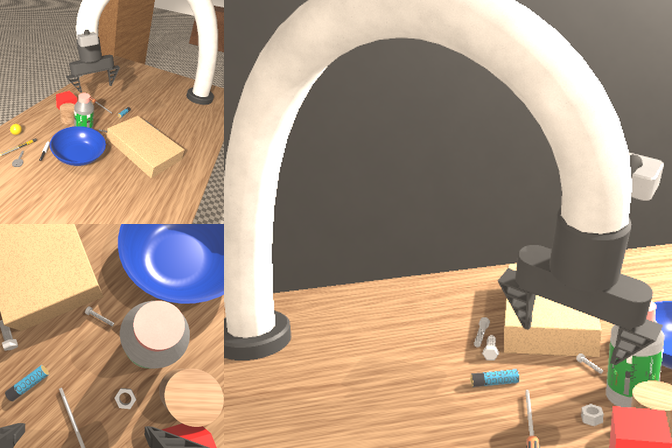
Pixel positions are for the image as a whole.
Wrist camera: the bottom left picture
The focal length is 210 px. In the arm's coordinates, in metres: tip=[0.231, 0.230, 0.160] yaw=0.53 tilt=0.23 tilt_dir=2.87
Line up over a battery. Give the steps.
Battery: pixel (27, 383)
Spot straight below the gripper: (103, 407)
Error right in the picture ≈ -0.083 m
Error up in the picture ≈ 0.022 m
Picture right, in the arm's axes = (cos(yaw), sin(yaw)) = (cos(0.53), sin(0.53)) = (0.863, 0.506)
Picture up, in the arm's axes = (-sin(yaw), cos(yaw)) = (-0.506, 0.863)
Move = error right · picture right + error up · picture up = -0.083 · (0.863, 0.506) + 0.022 · (-0.506, 0.863) = (-0.083, -0.023) m
New position = tip + move = (0.231, 0.230) + (-0.083, -0.023) = (0.148, 0.207) m
Distance to move = √((-0.083)² + (-0.023)²) = 0.086 m
Lined up already (within 0.02 m)? 0.086 ≥ 0.02, so no
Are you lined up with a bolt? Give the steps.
Bolt: pixel (98, 316)
Spot straight below the gripper: (103, 407)
Error right in the picture ≈ -0.008 m
Error up in the picture ≈ 0.100 m
Picture right, in the arm's axes = (cos(yaw), sin(yaw)) = (cos(0.53), sin(0.53)) = (0.863, 0.506)
Picture up, in the arm's axes = (-sin(yaw), cos(yaw)) = (-0.506, 0.863)
Move = error right · picture right + error up · picture up = -0.008 · (0.863, 0.506) + 0.100 · (-0.506, 0.863) = (-0.058, 0.082) m
New position = tip + move = (0.231, 0.230) + (-0.058, 0.082) = (0.173, 0.312) m
Distance to move = √((-0.058)² + 0.082²) = 0.100 m
Lined up (within 0.02 m)? 0.100 ≥ 0.02, so no
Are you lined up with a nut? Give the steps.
Nut: pixel (122, 404)
Spot straight below the gripper: (103, 407)
Error right in the picture ≈ 0.021 m
Error up in the picture ≈ 0.005 m
Picture right, in the arm's axes = (cos(yaw), sin(yaw)) = (cos(0.53), sin(0.53)) = (0.863, 0.506)
Picture up, in the arm's axes = (-sin(yaw), cos(yaw)) = (-0.506, 0.863)
Move = error right · picture right + error up · picture up = 0.021 · (0.863, 0.506) + 0.005 · (-0.506, 0.863) = (0.016, 0.015) m
New position = tip + move = (0.231, 0.230) + (0.016, 0.015) = (0.247, 0.245) m
Distance to move = √(0.016² + 0.015²) = 0.022 m
Lined up (within 0.02 m)? 0.022 ≥ 0.02, so no
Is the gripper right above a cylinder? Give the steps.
Cylinder: pixel (191, 396)
Spot straight below the gripper: (103, 407)
Error right in the picture ≈ 0.081 m
Error up in the picture ≈ 0.020 m
Picture right, in the arm's axes = (cos(yaw), sin(yaw)) = (cos(0.53), sin(0.53)) = (0.863, 0.506)
Picture up, in the arm's axes = (-sin(yaw), cos(yaw)) = (-0.506, 0.863)
Move = error right · picture right + error up · picture up = 0.081 · (0.863, 0.506) + 0.020 · (-0.506, 0.863) = (0.060, 0.058) m
New position = tip + move = (0.231, 0.230) + (0.060, 0.058) = (0.291, 0.288) m
Distance to move = √(0.060² + 0.058²) = 0.083 m
Lined up (within 0.02 m)? 0.083 ≥ 0.02, so no
